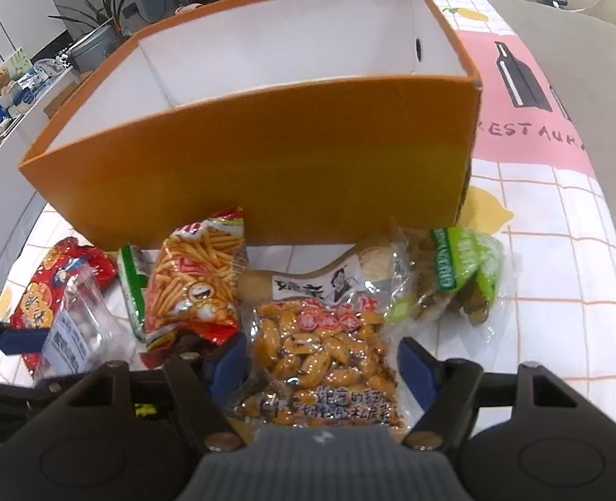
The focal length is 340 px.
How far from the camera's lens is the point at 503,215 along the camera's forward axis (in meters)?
0.208

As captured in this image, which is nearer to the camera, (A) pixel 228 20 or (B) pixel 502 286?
(B) pixel 502 286

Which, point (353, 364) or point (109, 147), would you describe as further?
point (109, 147)

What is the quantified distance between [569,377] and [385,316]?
12.0cm

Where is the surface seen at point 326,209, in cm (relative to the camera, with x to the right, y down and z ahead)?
(1.0, -2.3, 19.3)

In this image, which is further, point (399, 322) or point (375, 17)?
point (375, 17)

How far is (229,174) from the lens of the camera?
17.5cm

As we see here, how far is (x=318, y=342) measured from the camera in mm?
137

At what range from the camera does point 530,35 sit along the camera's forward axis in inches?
14.40

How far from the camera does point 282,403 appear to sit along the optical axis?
0.410 feet

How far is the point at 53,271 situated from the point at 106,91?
0.570ft

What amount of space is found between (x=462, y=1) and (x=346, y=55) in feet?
1.279

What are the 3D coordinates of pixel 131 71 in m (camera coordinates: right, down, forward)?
(-0.189, -0.190, 0.295)

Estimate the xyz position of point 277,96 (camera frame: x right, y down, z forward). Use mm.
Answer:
(-13, -64, 133)

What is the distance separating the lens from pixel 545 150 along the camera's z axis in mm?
232

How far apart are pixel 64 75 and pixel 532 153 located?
191.7 cm

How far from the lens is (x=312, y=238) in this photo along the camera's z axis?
0.720 feet

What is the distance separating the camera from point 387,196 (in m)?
0.178

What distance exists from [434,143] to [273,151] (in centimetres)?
7.5

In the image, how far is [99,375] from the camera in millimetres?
75

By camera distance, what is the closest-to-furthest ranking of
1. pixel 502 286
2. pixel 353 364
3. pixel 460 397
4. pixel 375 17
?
pixel 460 397, pixel 353 364, pixel 502 286, pixel 375 17

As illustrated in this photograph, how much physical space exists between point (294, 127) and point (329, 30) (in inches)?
8.30

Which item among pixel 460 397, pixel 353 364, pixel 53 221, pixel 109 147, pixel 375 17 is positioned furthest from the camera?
pixel 53 221
